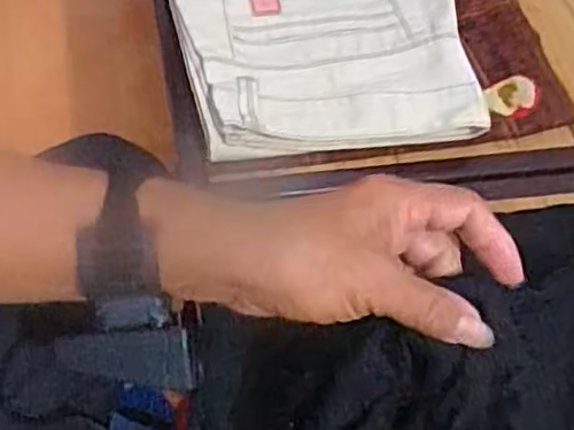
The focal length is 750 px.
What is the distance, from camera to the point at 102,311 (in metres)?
0.352

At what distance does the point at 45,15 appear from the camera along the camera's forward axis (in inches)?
45.48

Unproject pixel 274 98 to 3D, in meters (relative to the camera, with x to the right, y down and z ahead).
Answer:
(-0.010, -0.092, 0.590)

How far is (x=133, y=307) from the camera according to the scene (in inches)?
13.88

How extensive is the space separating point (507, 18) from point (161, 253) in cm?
45.3

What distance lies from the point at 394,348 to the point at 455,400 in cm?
3.9

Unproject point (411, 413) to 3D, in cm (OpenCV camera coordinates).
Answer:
(6.3, 10.2, 41.1)

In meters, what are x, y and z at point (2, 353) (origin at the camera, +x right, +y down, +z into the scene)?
(-0.171, 0.084, 0.441)

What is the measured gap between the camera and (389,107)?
59.7cm

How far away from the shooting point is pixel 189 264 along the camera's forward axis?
1.126 feet

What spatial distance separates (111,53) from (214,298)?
2.799 ft

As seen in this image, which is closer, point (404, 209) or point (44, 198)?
point (44, 198)

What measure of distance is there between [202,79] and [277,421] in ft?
0.897

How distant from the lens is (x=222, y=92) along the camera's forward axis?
1.891 feet

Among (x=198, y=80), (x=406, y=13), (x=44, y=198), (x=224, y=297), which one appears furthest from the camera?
(x=406, y=13)

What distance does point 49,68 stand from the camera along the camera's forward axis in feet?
3.778

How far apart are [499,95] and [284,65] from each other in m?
0.178

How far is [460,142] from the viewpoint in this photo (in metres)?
0.610

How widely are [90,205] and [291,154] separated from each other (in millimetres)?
265

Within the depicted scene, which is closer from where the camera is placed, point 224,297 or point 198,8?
point 224,297

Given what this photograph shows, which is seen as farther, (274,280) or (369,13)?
(369,13)

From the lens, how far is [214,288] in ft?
1.168

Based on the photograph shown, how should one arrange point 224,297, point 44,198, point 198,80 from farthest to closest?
point 198,80, point 224,297, point 44,198
